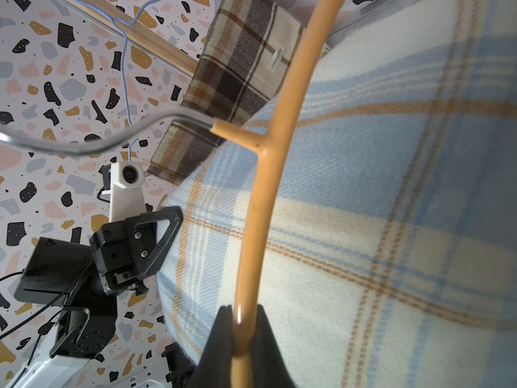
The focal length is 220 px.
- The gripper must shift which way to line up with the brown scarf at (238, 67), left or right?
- Left.
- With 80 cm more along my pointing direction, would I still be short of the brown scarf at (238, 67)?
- No.
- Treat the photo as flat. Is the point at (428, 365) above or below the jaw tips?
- Below.
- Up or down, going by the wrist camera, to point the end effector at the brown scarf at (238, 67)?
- Up.
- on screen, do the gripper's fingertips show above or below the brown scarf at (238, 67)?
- Below.
